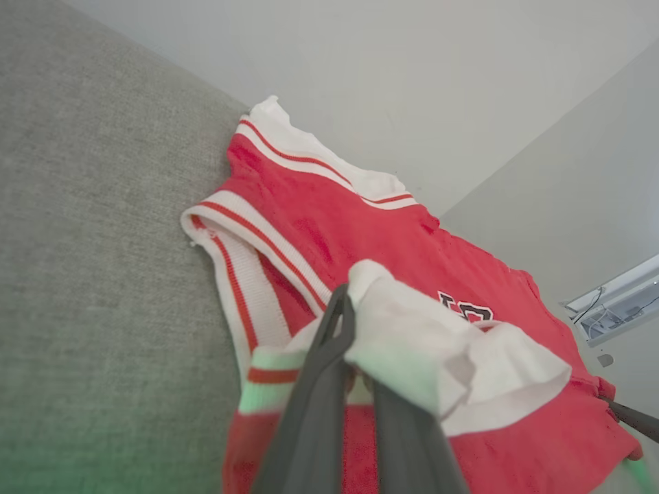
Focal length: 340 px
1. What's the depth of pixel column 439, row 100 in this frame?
around 476mm
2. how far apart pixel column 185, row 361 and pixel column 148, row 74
around 163mm
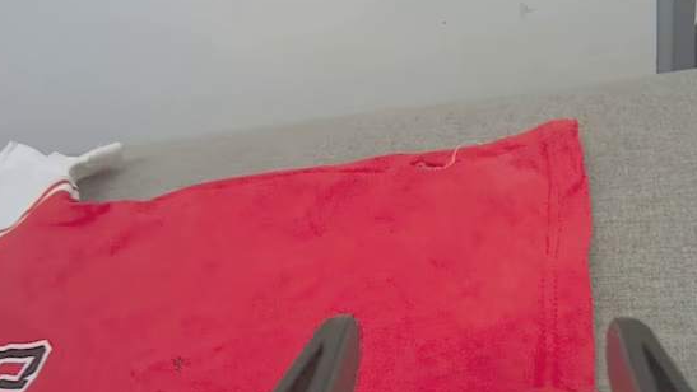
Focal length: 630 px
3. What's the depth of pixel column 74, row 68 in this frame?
around 639mm
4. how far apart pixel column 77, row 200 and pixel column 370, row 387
around 234mm
